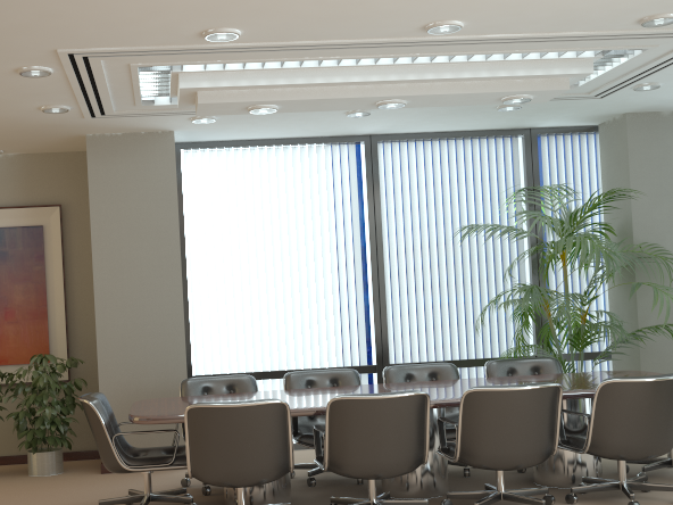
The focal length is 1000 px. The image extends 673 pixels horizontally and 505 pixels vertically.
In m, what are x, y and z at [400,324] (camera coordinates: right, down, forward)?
(0.63, 0.72, 10.09)

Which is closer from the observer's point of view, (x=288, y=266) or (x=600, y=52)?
(x=600, y=52)

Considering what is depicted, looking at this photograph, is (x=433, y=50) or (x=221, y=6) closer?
(x=221, y=6)

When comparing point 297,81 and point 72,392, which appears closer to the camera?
point 297,81

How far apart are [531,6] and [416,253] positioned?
14.7 feet

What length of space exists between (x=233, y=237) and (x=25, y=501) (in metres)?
3.37

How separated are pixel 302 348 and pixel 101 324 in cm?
208

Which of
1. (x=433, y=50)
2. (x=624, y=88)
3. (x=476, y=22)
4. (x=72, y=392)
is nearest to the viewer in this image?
(x=476, y=22)

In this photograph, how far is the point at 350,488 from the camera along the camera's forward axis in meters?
7.61

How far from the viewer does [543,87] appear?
7.41 meters

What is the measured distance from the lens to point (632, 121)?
9749mm

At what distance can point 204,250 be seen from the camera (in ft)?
32.0

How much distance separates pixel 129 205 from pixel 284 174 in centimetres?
172

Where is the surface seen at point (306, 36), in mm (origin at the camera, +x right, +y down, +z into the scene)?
(-188, -1304, 6149)

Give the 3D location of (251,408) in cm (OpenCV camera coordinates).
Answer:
(-51, 94, 600)

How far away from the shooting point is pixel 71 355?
9.63 meters

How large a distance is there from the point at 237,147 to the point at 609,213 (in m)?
3.71

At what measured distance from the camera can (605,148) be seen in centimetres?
1020

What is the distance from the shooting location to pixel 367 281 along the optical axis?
10053mm

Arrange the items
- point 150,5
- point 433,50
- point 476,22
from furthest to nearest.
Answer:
point 433,50 → point 476,22 → point 150,5

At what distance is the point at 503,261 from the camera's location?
33.6 ft

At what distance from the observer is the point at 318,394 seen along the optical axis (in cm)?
740

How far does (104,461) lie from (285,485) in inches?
51.0
